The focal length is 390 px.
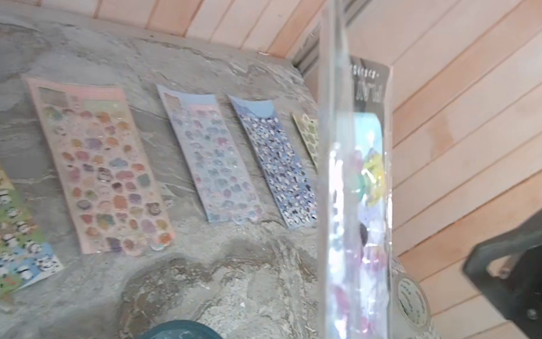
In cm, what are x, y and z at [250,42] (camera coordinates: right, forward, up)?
(-3.0, 77.2, 21.3)

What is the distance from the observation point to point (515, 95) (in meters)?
0.612

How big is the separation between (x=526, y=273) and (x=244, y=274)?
0.347m

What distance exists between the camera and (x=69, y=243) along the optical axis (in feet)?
1.304

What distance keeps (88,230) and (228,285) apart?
15.0 cm

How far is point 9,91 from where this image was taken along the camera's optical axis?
1.465ft

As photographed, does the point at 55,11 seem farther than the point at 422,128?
No

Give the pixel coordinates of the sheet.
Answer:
(353, 248)

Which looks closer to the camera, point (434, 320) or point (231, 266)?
point (231, 266)

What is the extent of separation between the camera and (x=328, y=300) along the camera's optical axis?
8.4 centimetres

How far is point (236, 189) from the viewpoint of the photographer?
0.547 metres

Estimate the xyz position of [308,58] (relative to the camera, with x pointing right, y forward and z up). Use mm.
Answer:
(85, 852, 214)

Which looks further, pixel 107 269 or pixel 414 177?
pixel 414 177

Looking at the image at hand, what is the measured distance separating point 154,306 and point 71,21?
0.341m

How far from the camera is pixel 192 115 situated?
1.883 ft

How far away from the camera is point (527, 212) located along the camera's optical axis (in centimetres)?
61.0

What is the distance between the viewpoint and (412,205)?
75.0 centimetres

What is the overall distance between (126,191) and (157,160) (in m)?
0.061
